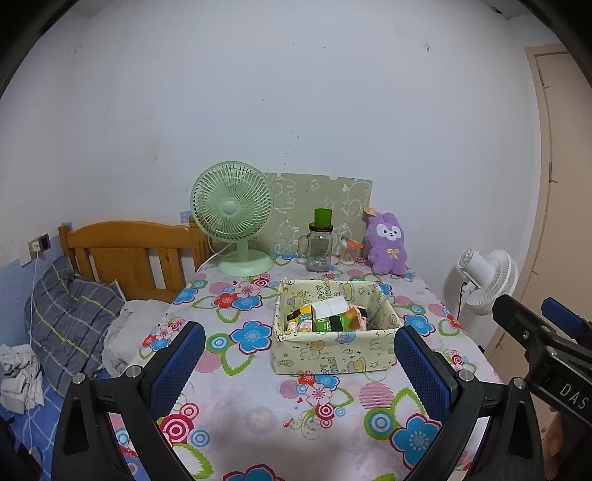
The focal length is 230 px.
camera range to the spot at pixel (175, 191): 71.3 centimetres
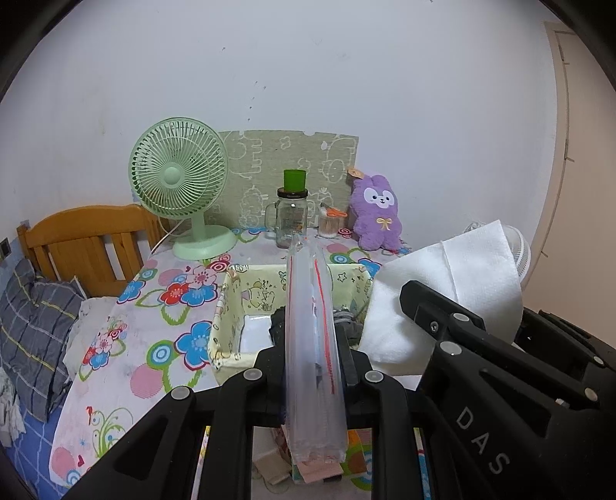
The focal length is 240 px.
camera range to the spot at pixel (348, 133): 57.3 centimetres
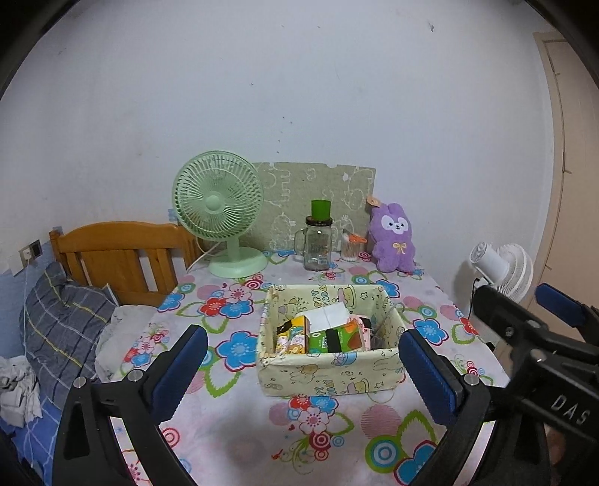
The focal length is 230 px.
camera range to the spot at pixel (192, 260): 71.5 centimetres
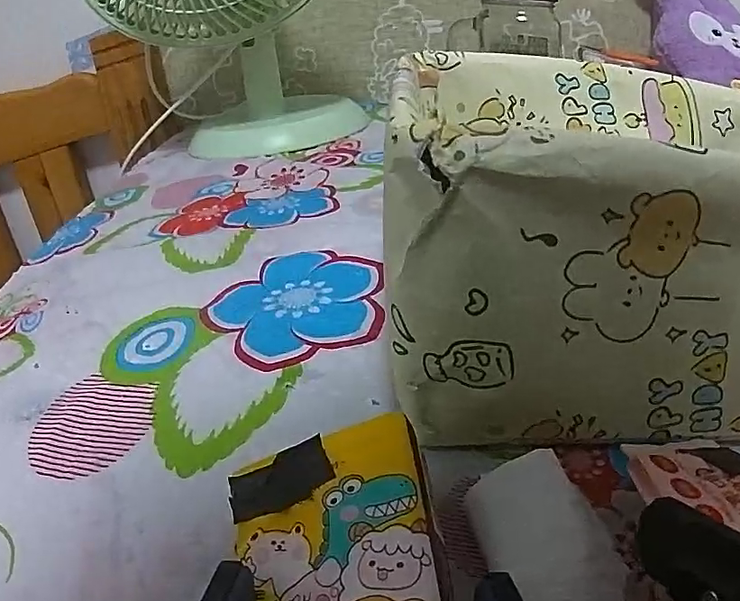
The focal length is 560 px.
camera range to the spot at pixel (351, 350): 21.4 centimetres
